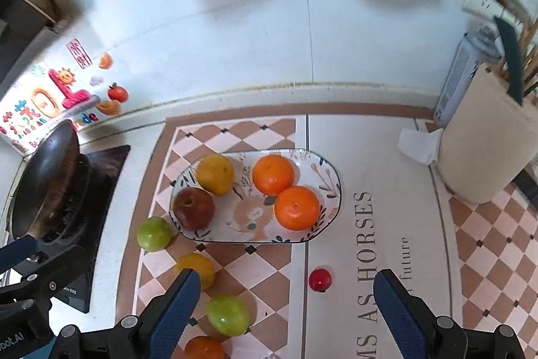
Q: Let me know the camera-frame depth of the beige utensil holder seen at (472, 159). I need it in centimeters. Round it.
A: 28cm
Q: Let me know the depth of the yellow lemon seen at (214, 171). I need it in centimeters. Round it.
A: 35cm
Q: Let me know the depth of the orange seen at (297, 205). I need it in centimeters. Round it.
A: 32cm
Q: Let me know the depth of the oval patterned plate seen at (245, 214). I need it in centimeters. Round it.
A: 38cm
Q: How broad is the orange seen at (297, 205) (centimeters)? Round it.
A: 6cm
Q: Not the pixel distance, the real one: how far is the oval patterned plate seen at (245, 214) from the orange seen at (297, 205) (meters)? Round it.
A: 0.10m
